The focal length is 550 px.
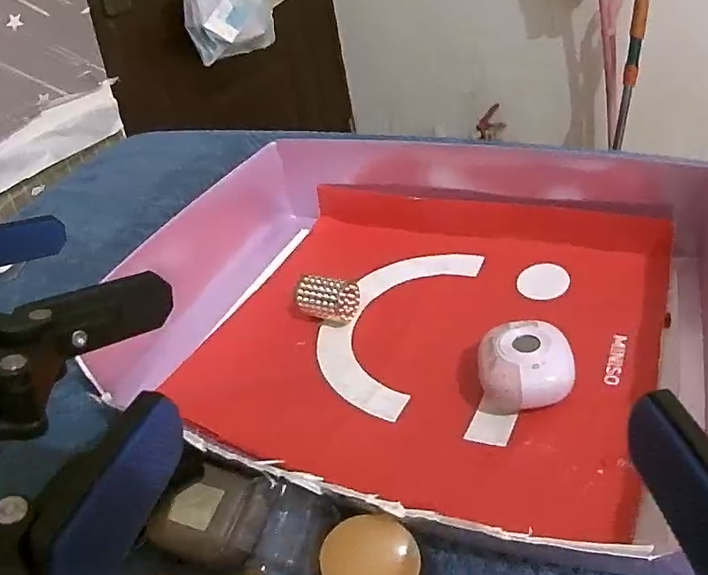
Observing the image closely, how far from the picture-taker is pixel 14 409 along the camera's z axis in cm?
10.8

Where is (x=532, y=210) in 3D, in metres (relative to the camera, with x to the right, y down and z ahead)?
(0.114, -0.048, 0.332)

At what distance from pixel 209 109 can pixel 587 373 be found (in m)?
1.057

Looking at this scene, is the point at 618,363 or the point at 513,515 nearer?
the point at 513,515

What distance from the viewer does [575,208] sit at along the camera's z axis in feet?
1.051

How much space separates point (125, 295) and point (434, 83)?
4.811ft

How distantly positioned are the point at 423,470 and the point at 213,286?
0.202 meters

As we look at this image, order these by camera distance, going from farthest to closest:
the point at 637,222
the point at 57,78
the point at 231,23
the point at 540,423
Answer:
1. the point at 231,23
2. the point at 57,78
3. the point at 637,222
4. the point at 540,423

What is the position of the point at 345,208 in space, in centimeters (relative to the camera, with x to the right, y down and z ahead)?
(-0.7, -5.9, 40.3)

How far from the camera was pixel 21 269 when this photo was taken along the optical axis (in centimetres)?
46.4

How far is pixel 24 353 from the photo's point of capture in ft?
0.395

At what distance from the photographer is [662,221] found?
0.289 meters

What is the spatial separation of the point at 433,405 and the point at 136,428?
0.193 metres

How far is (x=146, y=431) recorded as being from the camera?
9.5cm

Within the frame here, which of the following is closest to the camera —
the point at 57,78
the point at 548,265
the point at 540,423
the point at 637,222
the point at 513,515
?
the point at 513,515

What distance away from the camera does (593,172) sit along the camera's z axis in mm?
303

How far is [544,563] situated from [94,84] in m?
0.911

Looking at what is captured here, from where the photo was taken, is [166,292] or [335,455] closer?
[166,292]

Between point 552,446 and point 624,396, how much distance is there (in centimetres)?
4.7

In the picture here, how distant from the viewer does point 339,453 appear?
0.252 metres

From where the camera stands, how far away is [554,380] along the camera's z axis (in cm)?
23.3

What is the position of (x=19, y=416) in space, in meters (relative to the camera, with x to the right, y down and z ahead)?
(-0.080, 0.032, 0.110)

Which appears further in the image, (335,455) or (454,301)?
(454,301)
